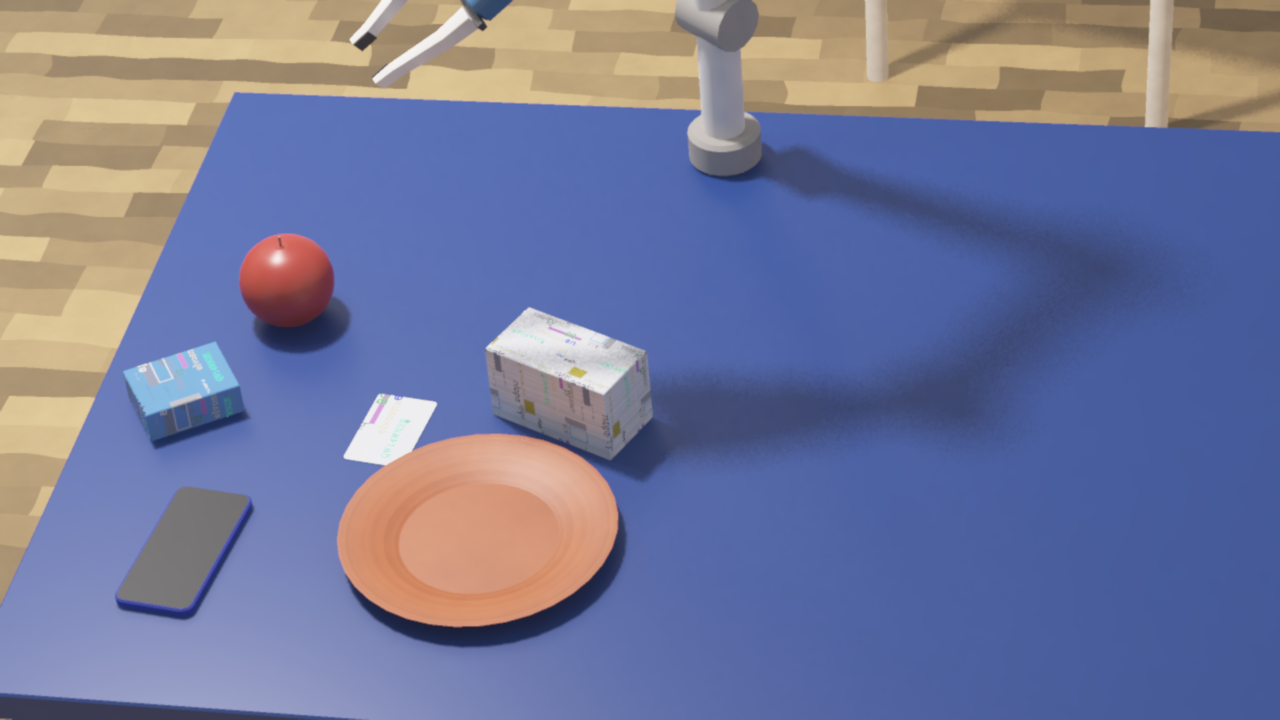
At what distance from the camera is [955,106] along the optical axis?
398.6cm

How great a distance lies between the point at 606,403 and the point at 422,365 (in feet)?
0.736

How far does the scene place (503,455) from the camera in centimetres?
256.7

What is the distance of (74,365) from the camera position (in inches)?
145.70

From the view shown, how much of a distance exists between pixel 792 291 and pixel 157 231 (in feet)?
4.563

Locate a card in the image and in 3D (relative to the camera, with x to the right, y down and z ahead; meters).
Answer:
[390,429], at (-0.212, 0.059, 2.620)

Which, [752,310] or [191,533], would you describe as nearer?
[191,533]

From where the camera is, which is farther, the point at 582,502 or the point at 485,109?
the point at 485,109

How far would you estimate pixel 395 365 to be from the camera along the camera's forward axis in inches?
105.77

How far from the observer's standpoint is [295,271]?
2.688 metres

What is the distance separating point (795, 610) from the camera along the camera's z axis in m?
2.419

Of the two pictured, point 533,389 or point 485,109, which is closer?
point 533,389

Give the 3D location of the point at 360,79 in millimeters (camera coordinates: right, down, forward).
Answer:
(-375, -376, 4129)

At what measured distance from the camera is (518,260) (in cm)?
279.0

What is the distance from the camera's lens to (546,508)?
2525 millimetres

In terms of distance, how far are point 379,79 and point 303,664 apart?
474 mm

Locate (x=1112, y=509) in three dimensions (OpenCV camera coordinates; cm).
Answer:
(38.1, 12.1, 248.3)

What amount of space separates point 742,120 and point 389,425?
18.66 inches
